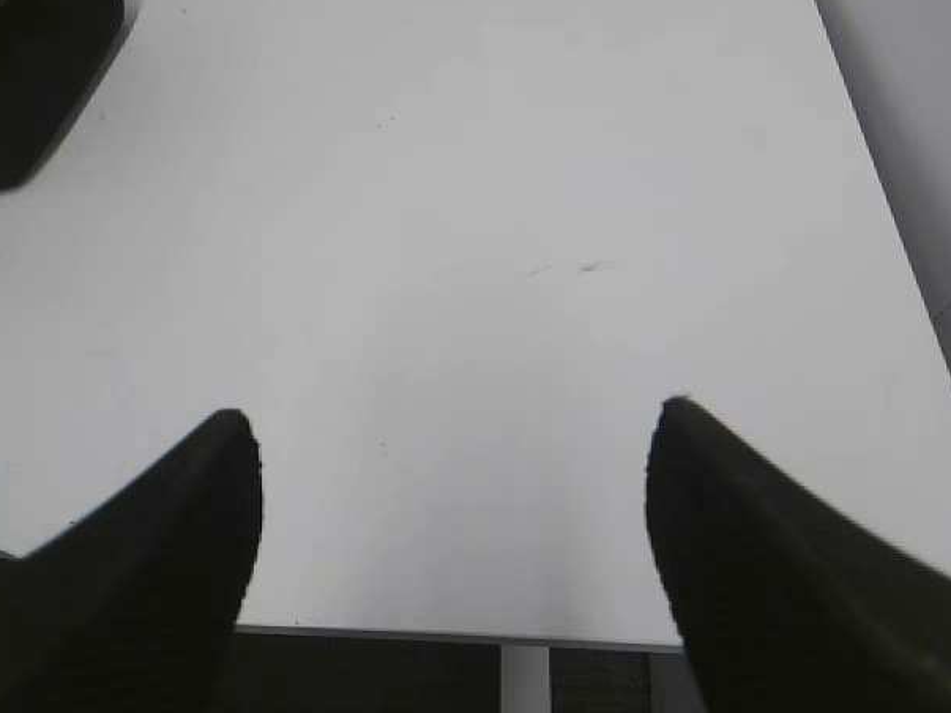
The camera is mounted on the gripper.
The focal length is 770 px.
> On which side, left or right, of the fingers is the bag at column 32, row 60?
left
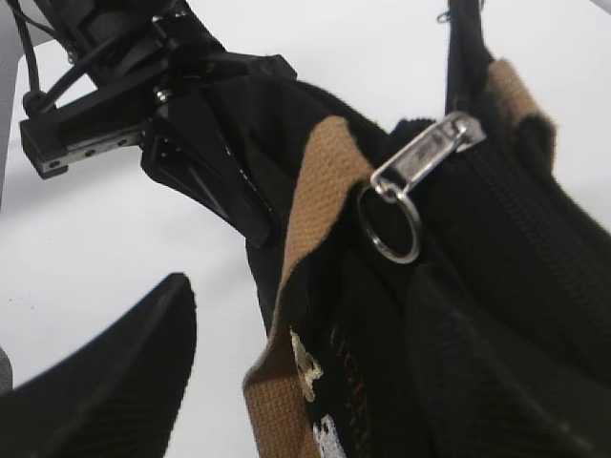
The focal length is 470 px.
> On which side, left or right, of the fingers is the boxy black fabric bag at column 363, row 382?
right
